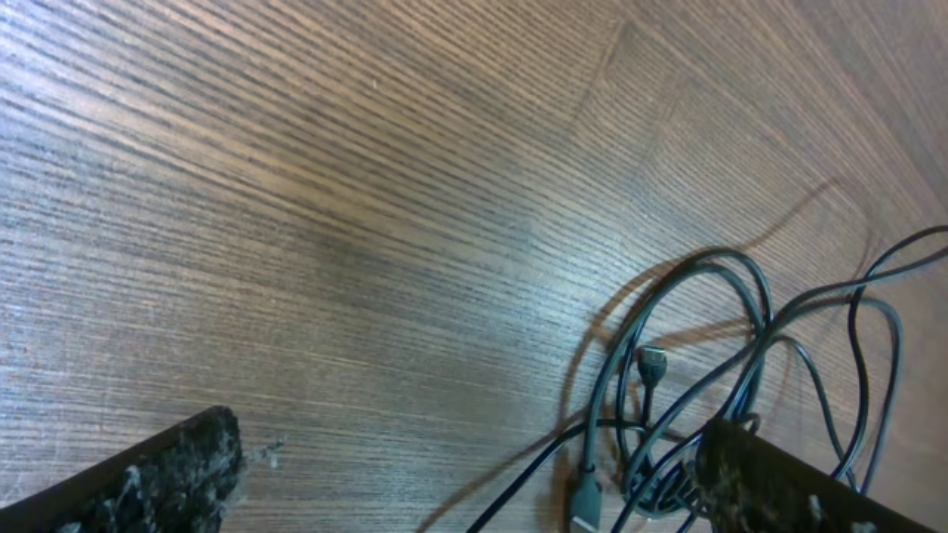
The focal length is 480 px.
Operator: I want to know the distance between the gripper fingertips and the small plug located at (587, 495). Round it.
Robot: 14 centimeters
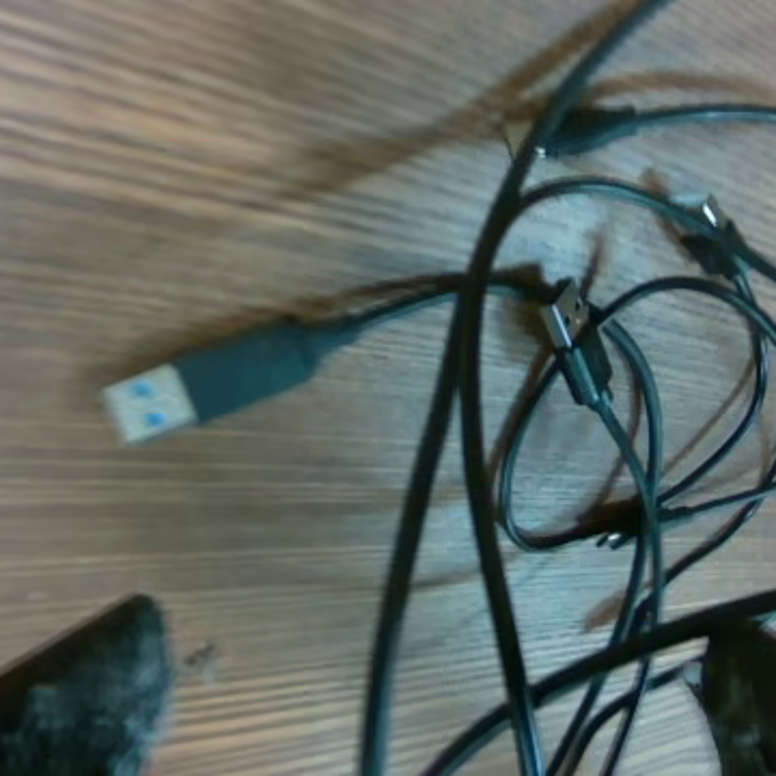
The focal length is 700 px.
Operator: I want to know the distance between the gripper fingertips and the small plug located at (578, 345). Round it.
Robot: 10 centimeters
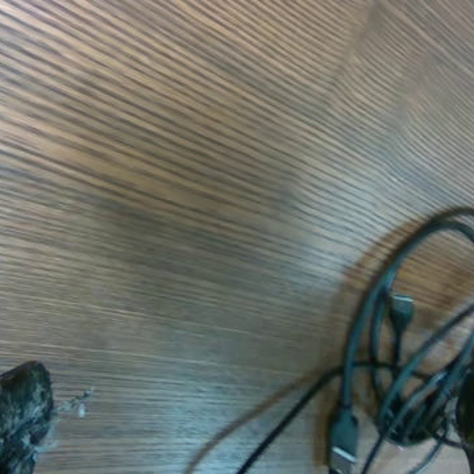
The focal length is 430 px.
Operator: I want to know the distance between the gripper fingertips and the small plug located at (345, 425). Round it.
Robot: 14 centimeters
